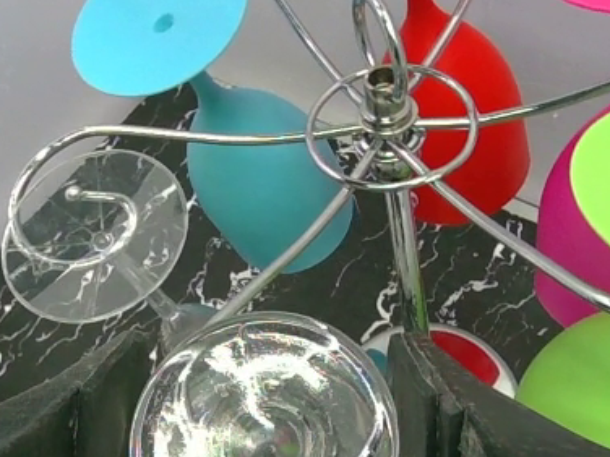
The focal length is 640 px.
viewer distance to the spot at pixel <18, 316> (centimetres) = 60.5
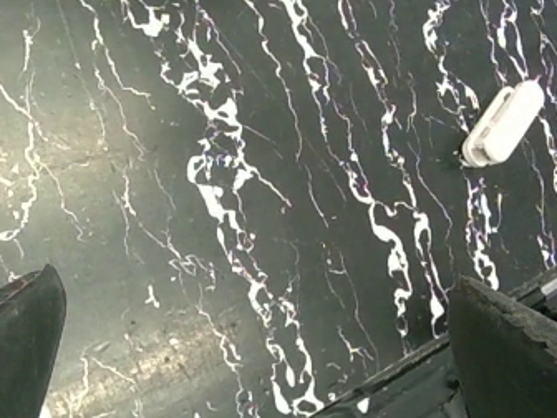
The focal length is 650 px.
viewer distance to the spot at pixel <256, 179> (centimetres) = 50.1
